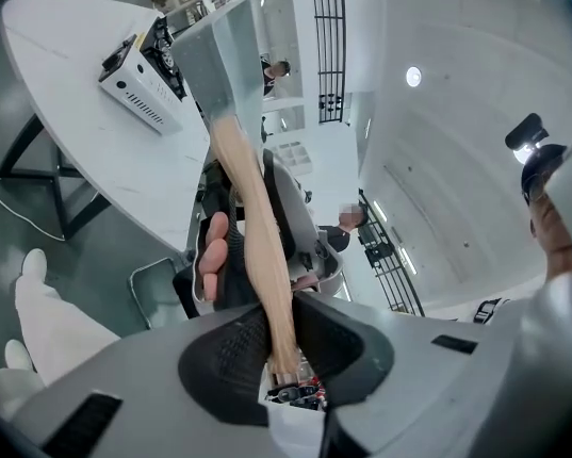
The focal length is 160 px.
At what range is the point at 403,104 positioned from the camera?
330.5 cm

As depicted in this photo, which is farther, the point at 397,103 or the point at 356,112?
the point at 356,112

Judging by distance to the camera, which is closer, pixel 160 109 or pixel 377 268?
pixel 160 109

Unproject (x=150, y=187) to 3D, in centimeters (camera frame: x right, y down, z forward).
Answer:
(-34.9, -9.9, 33.2)

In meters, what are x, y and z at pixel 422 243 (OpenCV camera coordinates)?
(4.665, 0.582, 4.562)

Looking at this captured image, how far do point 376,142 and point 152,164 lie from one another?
6540mm

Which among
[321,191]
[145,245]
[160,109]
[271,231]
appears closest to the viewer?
[271,231]

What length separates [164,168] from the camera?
39.3 cm

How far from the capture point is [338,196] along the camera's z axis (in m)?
3.016

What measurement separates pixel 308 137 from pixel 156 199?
4.240m

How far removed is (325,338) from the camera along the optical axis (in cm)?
7.6

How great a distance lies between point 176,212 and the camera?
1.437 ft

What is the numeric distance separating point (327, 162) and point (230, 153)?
3718 mm

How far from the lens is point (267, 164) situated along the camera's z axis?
0.095 meters

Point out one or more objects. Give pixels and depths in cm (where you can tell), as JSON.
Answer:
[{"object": "pan", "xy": [224, 60]}, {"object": "stove", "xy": [142, 76]}, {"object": "handle", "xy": [254, 230], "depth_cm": 9.5}, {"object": "table", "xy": [82, 144]}]

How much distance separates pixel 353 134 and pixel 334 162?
4.693 feet

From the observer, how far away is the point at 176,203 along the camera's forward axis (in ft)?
1.455

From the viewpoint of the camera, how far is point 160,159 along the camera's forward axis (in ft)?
1.219
